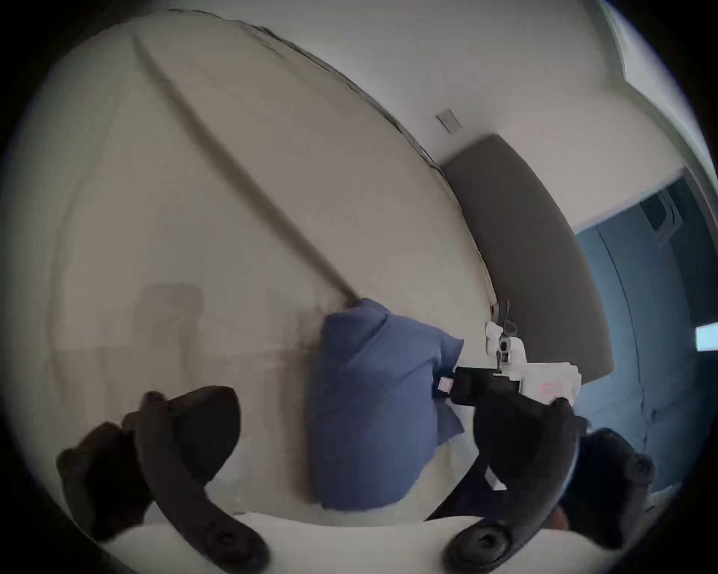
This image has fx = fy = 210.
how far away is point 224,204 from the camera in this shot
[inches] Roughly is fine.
Somewhere near 6 in.
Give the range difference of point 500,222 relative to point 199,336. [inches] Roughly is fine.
Approximately 31 in.
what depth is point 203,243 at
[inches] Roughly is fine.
It's about 5 in away.
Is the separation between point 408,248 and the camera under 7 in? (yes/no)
No
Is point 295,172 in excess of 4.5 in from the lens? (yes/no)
Yes
